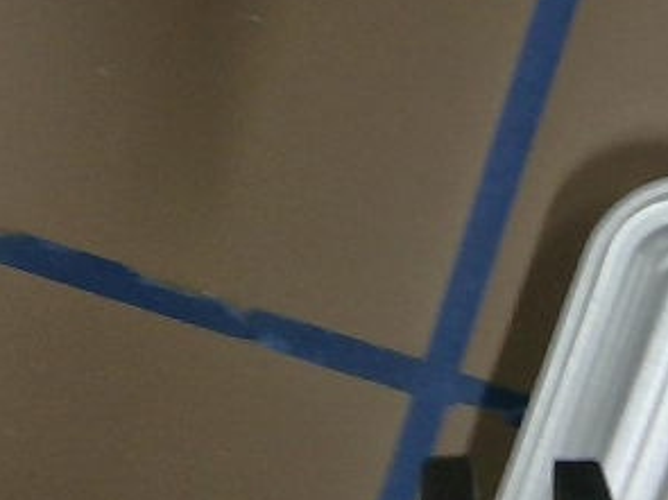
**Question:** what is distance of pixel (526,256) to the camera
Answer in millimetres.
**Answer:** Roughly 269 mm

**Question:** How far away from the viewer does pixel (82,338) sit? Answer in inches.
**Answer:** Roughly 11 in

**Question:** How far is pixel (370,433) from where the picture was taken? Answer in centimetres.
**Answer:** Roughly 29 cm

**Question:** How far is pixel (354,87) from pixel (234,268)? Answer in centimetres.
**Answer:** Roughly 6 cm

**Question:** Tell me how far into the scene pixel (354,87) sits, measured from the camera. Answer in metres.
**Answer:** Roughly 0.26 m

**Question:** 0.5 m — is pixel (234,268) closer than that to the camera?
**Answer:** Yes

